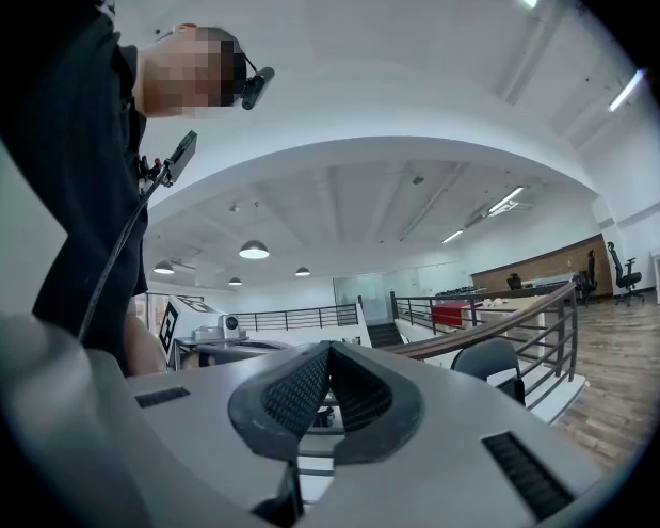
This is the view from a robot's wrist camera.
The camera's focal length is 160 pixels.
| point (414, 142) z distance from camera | 83.4 cm |
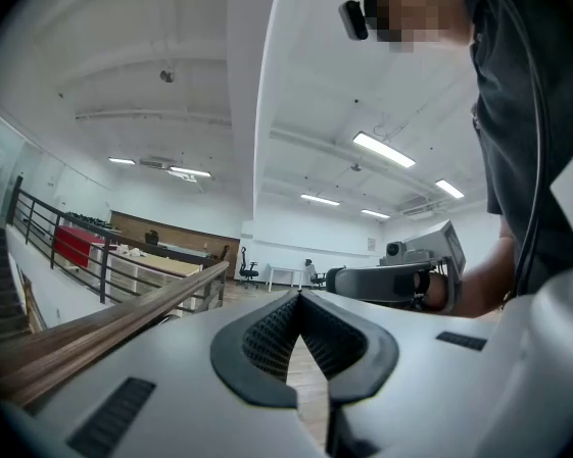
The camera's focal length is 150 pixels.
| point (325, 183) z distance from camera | 460.0 cm |
